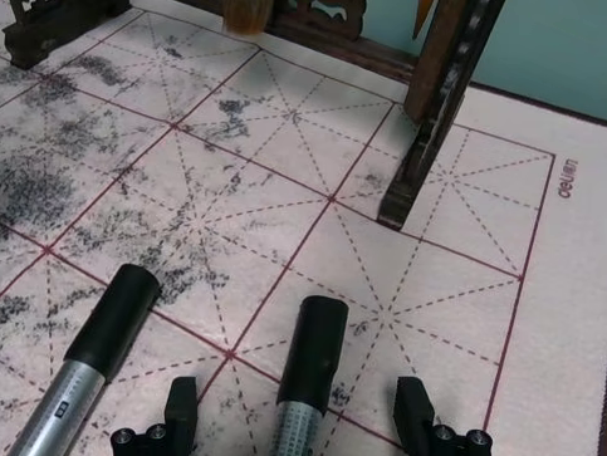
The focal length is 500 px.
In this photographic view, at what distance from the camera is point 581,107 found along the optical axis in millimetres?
328

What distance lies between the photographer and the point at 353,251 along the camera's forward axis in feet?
0.785

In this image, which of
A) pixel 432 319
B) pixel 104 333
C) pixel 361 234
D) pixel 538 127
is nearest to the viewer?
pixel 104 333

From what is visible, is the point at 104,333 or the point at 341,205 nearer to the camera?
the point at 104,333

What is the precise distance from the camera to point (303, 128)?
0.292 m

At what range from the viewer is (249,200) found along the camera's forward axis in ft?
0.827

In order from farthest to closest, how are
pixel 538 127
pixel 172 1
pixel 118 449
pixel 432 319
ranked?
1. pixel 172 1
2. pixel 538 127
3. pixel 432 319
4. pixel 118 449

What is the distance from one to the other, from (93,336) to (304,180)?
0.133 meters

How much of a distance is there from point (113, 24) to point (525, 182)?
0.293 m

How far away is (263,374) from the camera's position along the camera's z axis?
0.644 feet

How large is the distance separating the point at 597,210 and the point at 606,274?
4.3 centimetres

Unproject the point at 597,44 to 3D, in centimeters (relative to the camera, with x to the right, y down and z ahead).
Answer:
(17.5, -10.9, 30.3)

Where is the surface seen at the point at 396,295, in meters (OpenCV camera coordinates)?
(0.042, 0.031, 0.226)

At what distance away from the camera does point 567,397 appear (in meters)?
0.200

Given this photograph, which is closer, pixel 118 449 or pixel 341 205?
pixel 118 449

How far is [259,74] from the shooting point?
12.63 inches

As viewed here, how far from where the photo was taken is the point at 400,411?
0.159m

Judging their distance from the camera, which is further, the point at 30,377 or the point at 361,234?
the point at 361,234

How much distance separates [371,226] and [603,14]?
18.9 cm

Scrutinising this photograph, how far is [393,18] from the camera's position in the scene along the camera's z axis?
0.867ft

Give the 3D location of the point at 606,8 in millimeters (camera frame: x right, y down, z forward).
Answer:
(172, -125, 290)

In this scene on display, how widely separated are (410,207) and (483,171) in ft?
0.226

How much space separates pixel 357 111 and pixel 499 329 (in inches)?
6.13
